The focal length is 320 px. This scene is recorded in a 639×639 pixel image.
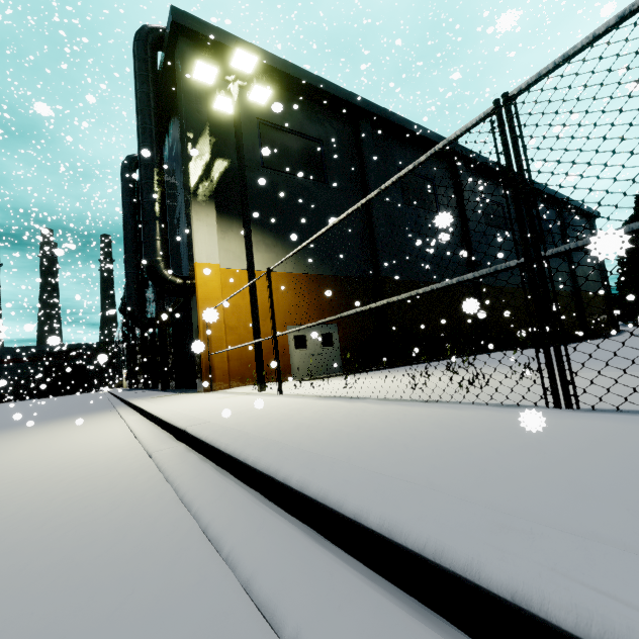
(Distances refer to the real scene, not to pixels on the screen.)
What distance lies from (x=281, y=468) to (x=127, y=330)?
4626 centimetres

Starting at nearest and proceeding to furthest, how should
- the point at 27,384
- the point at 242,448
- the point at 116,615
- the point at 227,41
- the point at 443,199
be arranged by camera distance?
the point at 116,615
the point at 242,448
the point at 227,41
the point at 443,199
the point at 27,384

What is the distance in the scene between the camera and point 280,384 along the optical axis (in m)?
7.42

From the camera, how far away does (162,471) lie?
3.09 meters

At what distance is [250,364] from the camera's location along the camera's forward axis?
12.4 m

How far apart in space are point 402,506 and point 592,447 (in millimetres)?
1355

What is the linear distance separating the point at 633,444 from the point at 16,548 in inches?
146

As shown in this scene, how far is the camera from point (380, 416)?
3.47 meters

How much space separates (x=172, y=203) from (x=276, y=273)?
831 centimetres

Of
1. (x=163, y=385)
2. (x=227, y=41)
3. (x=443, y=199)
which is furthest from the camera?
(x=443, y=199)

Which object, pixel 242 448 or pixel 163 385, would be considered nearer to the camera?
pixel 242 448

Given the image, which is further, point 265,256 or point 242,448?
point 265,256

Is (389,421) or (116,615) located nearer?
(116,615)

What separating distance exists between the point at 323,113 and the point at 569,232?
3319 cm

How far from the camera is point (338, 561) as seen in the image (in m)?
1.36

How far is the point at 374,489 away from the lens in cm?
150

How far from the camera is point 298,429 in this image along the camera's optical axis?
3225 mm

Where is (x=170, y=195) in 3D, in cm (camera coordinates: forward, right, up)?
(1860, -860, 711)

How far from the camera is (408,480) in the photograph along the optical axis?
168cm

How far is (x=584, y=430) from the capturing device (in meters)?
2.18

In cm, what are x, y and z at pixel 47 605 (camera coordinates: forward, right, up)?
(143, -121, -127)

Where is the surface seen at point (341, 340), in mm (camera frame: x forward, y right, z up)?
(16438, 1088, -1065)

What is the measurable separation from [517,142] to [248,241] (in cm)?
763
